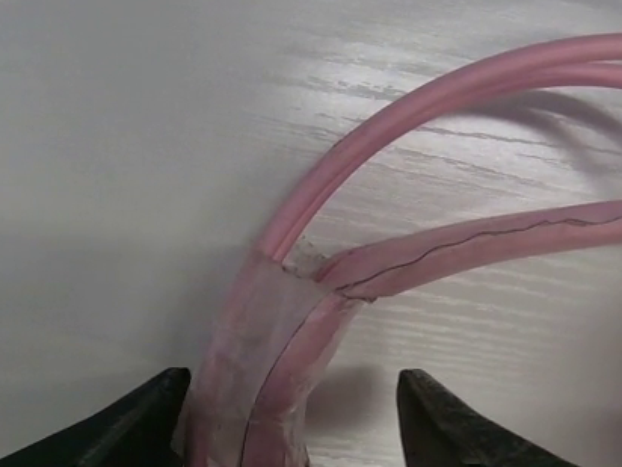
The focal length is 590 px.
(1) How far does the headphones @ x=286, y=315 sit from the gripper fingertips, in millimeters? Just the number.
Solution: 45
